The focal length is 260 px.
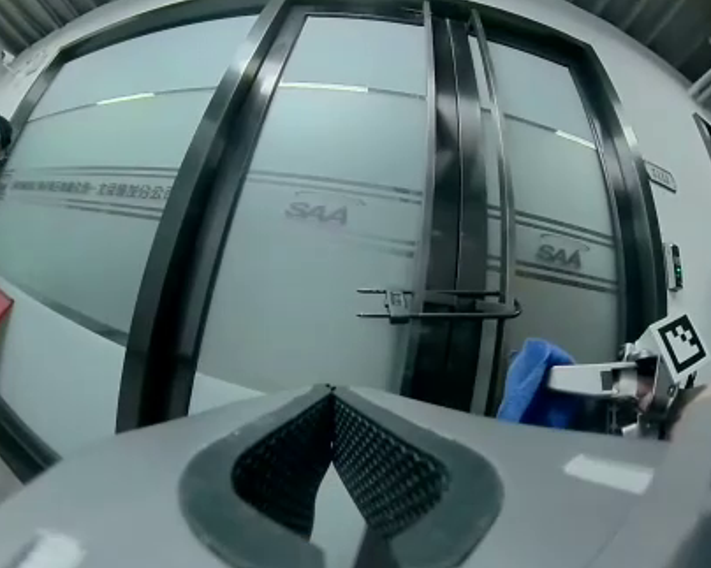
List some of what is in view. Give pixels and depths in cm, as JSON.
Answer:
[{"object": "cloth", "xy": [535, 385], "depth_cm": 26.7}]

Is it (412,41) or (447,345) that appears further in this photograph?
(412,41)

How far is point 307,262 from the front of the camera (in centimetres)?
77.0

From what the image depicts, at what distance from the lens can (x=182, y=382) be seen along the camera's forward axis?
68.3cm

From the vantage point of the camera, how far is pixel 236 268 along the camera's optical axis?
75.8 centimetres

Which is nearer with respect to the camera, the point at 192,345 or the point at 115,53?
the point at 192,345

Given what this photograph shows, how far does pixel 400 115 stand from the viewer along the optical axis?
86.6 centimetres

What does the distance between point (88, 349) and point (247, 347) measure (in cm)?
64.4

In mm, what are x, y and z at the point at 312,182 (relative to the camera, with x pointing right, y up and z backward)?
(-137, 331, -810)

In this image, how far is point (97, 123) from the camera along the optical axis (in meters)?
0.86

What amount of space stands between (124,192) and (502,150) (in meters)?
1.42

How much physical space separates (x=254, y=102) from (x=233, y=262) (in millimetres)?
640

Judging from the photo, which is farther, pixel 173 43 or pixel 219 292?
pixel 173 43

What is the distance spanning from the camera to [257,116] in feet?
2.73

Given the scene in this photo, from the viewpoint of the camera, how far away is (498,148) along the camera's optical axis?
77.1 centimetres

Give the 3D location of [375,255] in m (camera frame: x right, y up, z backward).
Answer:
(0.060, 0.083, -0.781)

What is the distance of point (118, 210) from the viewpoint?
0.79 metres

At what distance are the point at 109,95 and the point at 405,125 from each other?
159.0 centimetres
